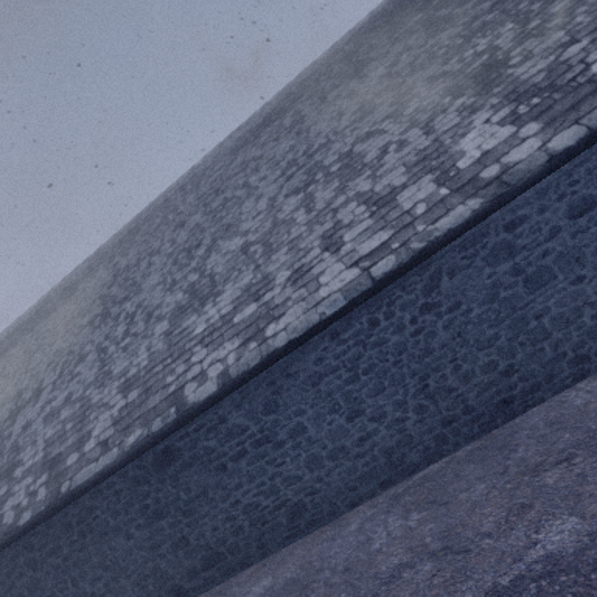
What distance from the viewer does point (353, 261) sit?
8582 millimetres

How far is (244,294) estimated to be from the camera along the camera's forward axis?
9.75 metres

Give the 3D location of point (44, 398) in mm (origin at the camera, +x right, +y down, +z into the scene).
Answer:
(-6512, 2560, 11934)

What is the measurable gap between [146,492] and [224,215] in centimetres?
658

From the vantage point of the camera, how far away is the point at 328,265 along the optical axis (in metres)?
8.88

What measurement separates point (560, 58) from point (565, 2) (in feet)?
5.40

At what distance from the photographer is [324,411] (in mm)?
8399

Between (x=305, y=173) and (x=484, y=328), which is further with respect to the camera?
(x=305, y=173)

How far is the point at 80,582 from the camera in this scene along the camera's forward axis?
929 centimetres

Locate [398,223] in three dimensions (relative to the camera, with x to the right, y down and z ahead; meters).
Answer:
(1.60, -1.24, 8.54)

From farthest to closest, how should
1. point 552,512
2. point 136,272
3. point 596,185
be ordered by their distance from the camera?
point 136,272
point 596,185
point 552,512

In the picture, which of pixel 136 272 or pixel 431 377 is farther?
pixel 136 272

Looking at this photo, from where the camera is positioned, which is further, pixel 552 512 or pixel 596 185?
pixel 596 185

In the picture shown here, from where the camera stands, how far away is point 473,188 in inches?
318

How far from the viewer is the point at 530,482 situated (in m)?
5.96

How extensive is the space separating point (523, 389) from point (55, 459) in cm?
902

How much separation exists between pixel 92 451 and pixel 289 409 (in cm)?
423

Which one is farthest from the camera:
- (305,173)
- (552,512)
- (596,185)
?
(305,173)

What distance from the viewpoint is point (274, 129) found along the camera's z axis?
13.6 m

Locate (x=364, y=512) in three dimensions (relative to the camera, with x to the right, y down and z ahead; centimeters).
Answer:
(99, 337, 797)

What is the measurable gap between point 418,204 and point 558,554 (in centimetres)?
547

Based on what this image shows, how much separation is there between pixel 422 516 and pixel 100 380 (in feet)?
24.6

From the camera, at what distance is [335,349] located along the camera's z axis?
328 inches
